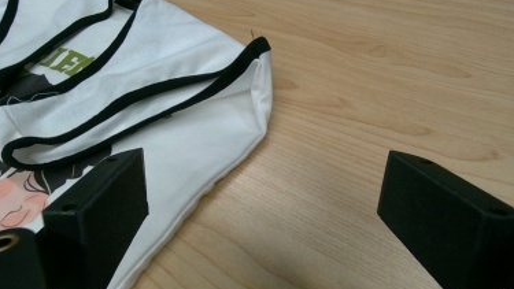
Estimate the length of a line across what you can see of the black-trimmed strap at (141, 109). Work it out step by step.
Real span ≈ 14.7 cm
Opposite edges: (10, 165), (248, 65)
Span in pixels = √((248 − 10)² + (165 − 65)²) = 258 px
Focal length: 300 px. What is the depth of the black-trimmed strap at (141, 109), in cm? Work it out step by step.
Distance = focal length × real span / span in pixels = 300 × 14.7 / 258 = 17.1 cm
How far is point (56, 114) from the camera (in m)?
0.201
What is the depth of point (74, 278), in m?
0.067
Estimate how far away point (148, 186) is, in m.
0.163
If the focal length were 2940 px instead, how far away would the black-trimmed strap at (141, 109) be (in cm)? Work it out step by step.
Distance = focal length × real span / span in pixels = 2940 × 14.7 / 258 = 167.5 cm
